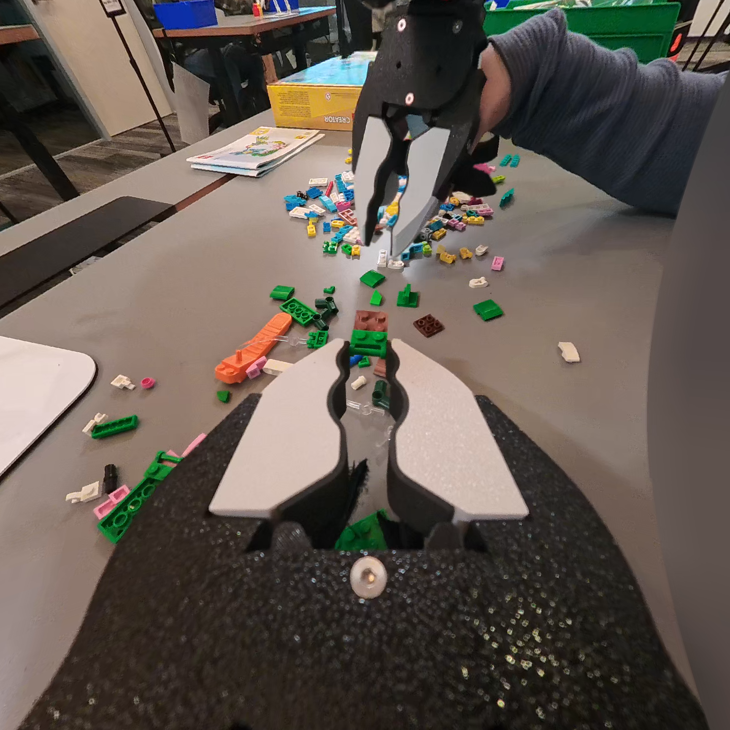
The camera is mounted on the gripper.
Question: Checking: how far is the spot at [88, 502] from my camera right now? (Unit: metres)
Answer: 0.165

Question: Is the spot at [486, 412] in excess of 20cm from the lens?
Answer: no

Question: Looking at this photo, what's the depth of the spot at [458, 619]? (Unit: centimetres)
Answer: 4.5

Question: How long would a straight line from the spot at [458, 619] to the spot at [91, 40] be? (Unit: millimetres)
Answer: 4741

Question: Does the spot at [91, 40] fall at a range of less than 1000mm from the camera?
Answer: no

